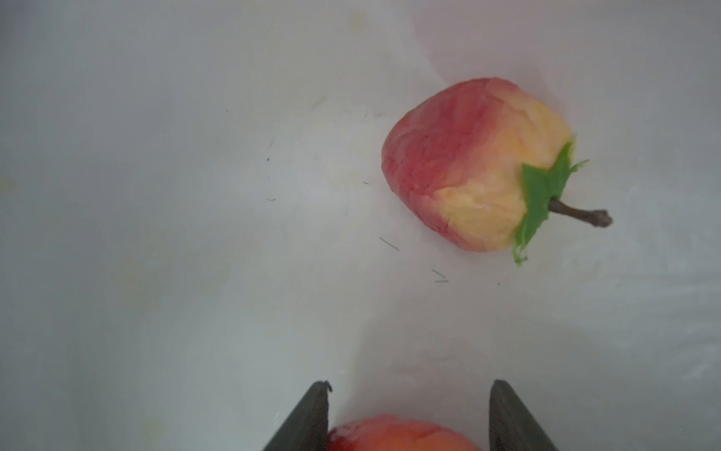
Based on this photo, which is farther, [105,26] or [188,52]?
[105,26]

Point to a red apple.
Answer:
[409, 449]

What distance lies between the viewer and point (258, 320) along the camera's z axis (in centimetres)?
14.4

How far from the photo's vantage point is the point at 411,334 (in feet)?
0.388

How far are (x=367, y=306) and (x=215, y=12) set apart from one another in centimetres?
24.5

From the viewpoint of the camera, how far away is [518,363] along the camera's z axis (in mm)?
102

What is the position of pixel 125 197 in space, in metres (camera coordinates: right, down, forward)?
(-0.155, -0.017, 0.204)

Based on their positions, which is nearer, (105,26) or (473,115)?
(473,115)

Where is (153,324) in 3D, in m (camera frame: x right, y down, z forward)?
(-0.112, 0.051, 0.166)

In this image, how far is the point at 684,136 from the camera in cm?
9.9

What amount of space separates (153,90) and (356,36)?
0.529ft

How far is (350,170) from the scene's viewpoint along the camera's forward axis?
0.149m

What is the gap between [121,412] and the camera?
0.157 metres

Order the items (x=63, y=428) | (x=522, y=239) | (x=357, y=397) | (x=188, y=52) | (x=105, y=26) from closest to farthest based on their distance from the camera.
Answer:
1. (x=522, y=239)
2. (x=357, y=397)
3. (x=63, y=428)
4. (x=188, y=52)
5. (x=105, y=26)

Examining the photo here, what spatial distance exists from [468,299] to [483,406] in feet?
0.120

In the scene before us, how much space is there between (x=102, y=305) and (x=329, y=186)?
0.505 ft

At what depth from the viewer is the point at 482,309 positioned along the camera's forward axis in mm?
111

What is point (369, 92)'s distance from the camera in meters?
0.158
